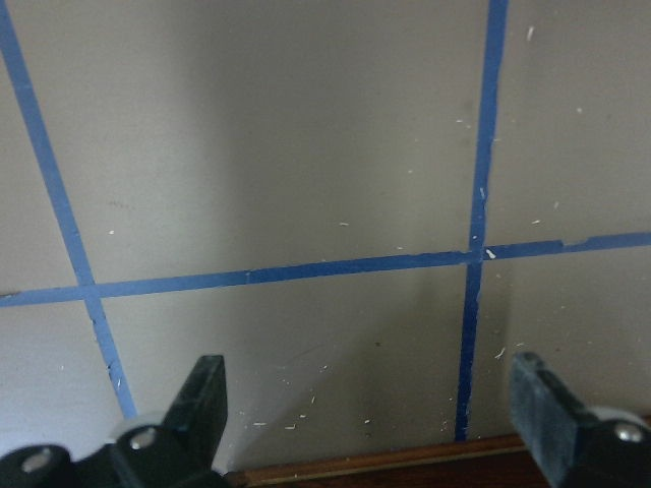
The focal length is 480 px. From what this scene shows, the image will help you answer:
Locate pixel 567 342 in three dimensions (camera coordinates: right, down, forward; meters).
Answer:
(0.162, 0.069, 0.330)

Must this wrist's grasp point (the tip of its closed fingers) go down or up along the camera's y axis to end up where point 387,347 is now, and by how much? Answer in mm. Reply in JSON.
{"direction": "down", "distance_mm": 32}

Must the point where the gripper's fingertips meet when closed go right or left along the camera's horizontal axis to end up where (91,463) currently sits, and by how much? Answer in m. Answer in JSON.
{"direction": "left", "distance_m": 0.062}

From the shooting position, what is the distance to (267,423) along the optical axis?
0.346 metres

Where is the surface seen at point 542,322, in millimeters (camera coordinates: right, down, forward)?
(141, 54, 321)

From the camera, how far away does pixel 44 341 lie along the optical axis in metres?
0.306

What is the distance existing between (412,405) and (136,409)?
0.643 feet

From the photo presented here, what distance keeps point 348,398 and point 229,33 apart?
247 mm

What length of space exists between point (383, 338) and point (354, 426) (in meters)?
0.081

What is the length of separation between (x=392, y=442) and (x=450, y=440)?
0.146ft

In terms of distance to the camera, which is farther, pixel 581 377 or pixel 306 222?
pixel 581 377

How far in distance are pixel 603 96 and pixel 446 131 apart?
87 mm

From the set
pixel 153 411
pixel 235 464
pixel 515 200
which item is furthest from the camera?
pixel 235 464

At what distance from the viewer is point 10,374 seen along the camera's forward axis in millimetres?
315

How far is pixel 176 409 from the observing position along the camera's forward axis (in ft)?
0.365

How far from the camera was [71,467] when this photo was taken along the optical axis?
3.78 inches

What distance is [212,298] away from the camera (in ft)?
0.980

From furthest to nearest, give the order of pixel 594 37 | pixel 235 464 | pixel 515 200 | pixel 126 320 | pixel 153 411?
pixel 235 464 > pixel 153 411 > pixel 126 320 > pixel 515 200 > pixel 594 37

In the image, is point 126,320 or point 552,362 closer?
point 126,320

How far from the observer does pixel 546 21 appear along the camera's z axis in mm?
239

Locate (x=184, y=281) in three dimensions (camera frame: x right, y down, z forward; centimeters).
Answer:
(-9.1, 2.3, 29.2)

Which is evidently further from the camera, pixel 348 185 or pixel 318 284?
pixel 318 284

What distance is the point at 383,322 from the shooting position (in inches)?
12.35

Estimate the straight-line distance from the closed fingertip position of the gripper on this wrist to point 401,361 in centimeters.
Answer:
17.8

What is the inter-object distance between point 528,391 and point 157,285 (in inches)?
9.09

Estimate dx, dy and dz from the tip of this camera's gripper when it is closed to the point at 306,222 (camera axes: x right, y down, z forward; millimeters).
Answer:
(-27, -51, 121)

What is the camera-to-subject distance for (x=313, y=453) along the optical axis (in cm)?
36.1
